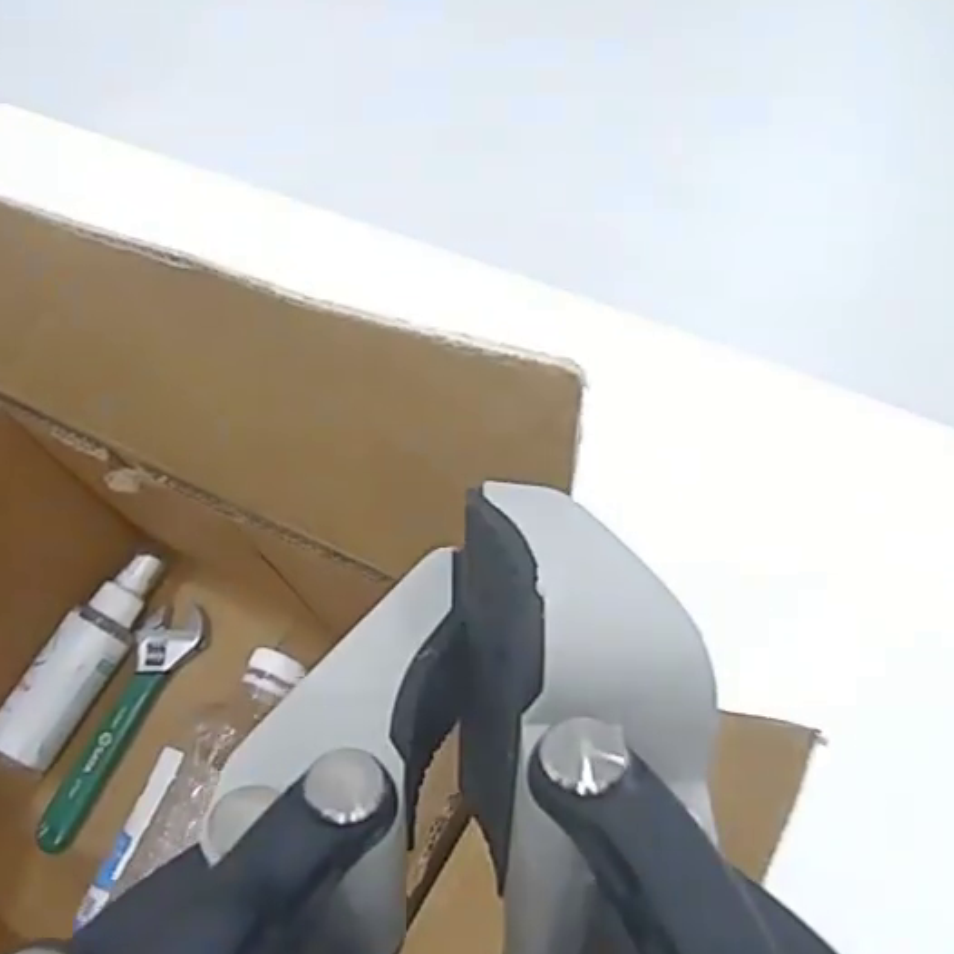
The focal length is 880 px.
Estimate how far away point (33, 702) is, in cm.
47.7
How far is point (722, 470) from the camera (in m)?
0.492
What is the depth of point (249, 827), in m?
0.084
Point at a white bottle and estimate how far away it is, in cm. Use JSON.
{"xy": [84, 652], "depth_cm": 48.6}
